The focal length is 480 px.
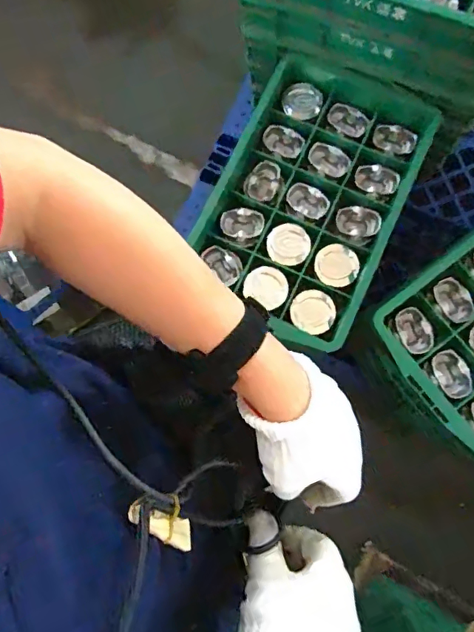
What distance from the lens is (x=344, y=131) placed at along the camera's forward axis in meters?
0.938

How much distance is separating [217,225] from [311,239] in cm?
17.6

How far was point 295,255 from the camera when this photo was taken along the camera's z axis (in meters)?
0.878

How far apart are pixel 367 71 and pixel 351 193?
233 mm

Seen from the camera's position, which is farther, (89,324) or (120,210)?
(89,324)

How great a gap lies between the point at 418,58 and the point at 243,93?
0.487 meters

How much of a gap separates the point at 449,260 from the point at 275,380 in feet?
2.048

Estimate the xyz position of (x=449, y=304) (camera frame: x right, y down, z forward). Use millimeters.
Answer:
(388, -23, 878)

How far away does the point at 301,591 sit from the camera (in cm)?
35.9

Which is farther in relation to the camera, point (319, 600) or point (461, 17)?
point (461, 17)

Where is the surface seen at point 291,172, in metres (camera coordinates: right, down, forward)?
(0.102, -0.269, 0.879)

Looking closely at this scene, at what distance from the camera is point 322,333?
0.849 metres

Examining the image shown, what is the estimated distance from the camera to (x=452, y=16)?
70.9 centimetres

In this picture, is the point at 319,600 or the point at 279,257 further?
the point at 279,257

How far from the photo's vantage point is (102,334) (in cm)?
38.7

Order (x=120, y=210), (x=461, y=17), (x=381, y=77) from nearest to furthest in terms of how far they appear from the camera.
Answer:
(x=120, y=210)
(x=461, y=17)
(x=381, y=77)

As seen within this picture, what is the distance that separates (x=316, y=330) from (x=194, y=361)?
1.582 feet

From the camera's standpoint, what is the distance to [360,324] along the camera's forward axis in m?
0.816

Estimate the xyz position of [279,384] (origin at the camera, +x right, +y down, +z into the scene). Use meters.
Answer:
(0.027, 0.043, 0.314)

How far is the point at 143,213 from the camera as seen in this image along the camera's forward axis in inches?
11.33

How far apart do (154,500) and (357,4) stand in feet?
2.616

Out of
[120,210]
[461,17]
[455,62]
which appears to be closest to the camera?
[120,210]

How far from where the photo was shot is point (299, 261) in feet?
2.887
